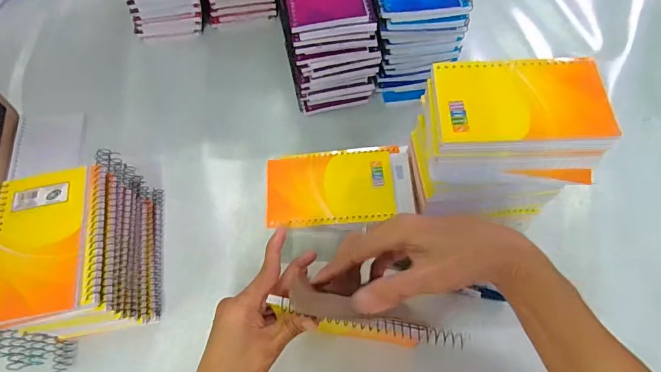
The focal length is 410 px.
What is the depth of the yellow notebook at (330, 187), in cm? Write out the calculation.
Endpoints: (266, 196), (411, 182)
Actual span ≈ 15.3 cm
Span in pixels = √((411 − 266)² + (196 − 182)²) = 146 px
Distance from the camera = focal length × actual span ÷ span in pixels = 410 × 15.3 ÷ 146 = 43.0 cm
